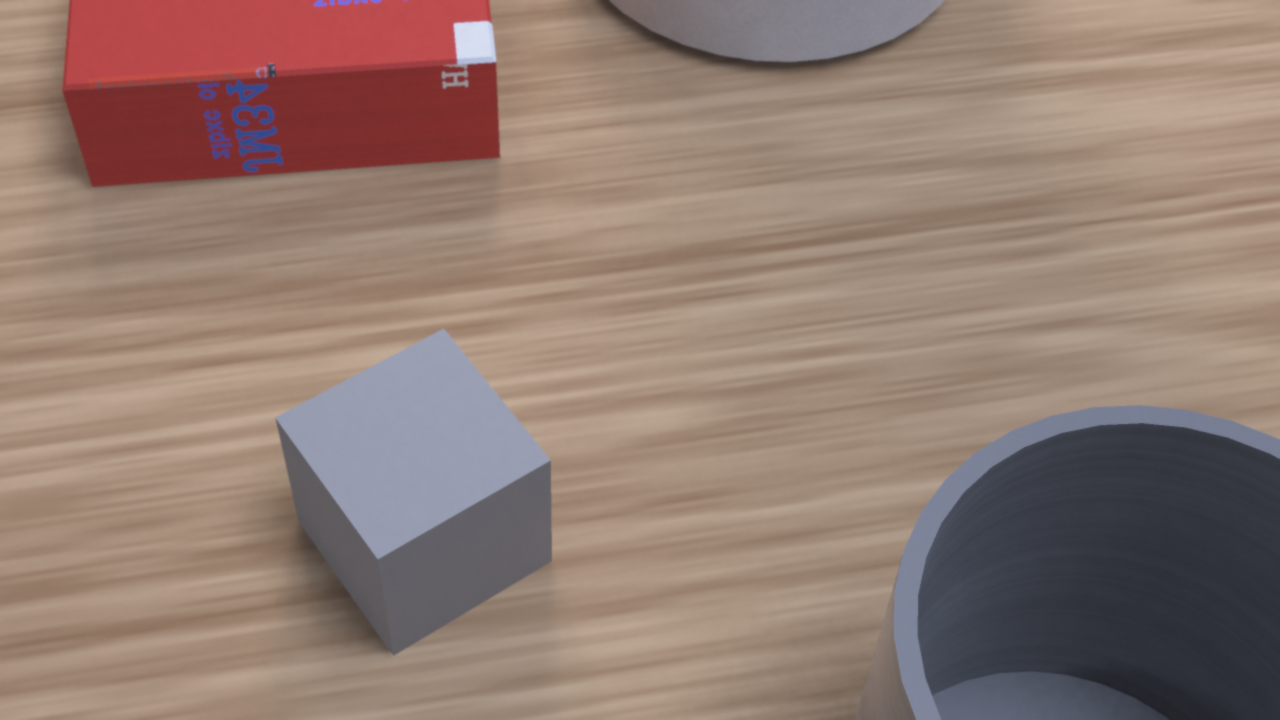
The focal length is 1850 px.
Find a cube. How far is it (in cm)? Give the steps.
Pixel: (419, 489)
Endpoints: (355, 375), (488, 598)
Apparent size = sqrt((488 - 355)**2 + (598 - 375)**2) = 260 px
True size ~ 4.5 cm
Depth = focal length * true size / apparent size = 1850 * 4.5 / 260 = 32.0 cm
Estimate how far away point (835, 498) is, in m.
0.338
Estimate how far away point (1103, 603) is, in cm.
29.3
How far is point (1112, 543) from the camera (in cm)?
27.9
